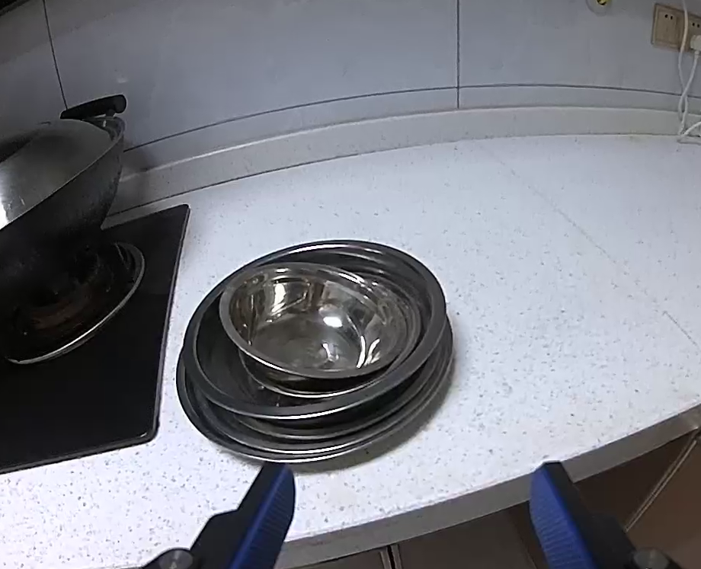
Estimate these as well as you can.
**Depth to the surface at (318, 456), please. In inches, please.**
approximately 10.4 in

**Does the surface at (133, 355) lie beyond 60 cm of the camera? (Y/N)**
N

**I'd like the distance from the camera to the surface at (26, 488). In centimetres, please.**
approximately 28.4 cm

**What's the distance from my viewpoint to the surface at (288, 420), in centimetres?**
approximately 26.1 cm

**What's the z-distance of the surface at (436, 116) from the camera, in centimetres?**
approximately 70.0 cm

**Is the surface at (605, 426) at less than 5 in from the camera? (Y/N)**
N

